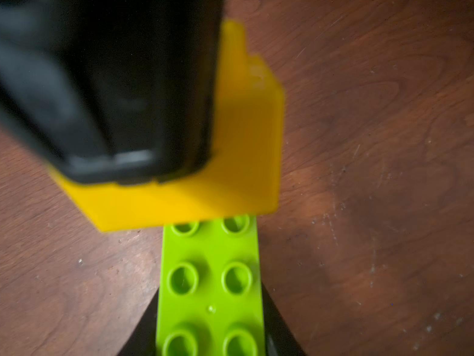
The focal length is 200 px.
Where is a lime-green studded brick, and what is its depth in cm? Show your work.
Pixel: (210, 318)
Edges: (160, 285), (260, 285)
Apparent size = 260 - 160 = 100 px
Physical size ≈ 3.2 cm
Depth = focal length · physical size / apparent size = 200 · 3.2 / 100 = 6.4 cm
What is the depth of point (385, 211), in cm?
11.8
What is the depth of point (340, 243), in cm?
11.7
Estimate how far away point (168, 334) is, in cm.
6.1
